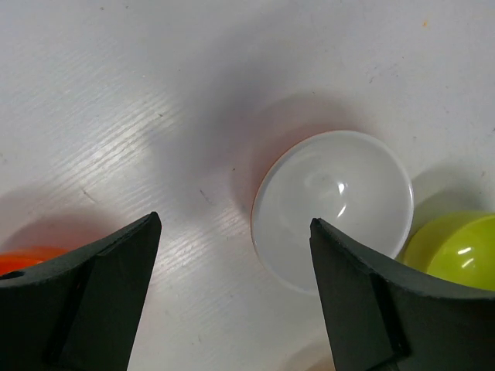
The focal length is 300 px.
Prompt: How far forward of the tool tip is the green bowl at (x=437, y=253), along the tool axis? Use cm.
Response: About 2.5 cm, forward only.

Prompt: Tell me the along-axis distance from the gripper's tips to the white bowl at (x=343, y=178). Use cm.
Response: About 8.7 cm, forward only.

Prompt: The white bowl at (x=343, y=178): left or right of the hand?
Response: The white bowl at (x=343, y=178)? right.

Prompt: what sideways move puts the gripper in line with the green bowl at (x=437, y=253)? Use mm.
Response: About 148 mm right, I think.

